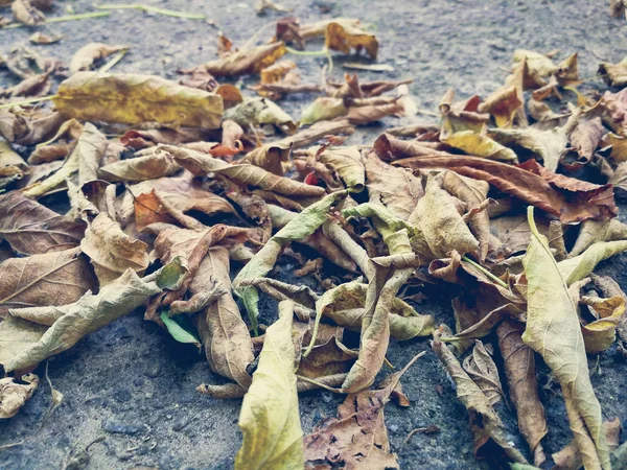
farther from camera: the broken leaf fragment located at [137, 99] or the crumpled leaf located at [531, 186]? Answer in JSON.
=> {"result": "broken leaf fragment"}
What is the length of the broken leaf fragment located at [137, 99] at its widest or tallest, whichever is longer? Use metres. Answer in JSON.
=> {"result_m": 0.074}
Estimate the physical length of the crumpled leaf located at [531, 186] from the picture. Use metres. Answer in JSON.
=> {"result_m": 0.086}
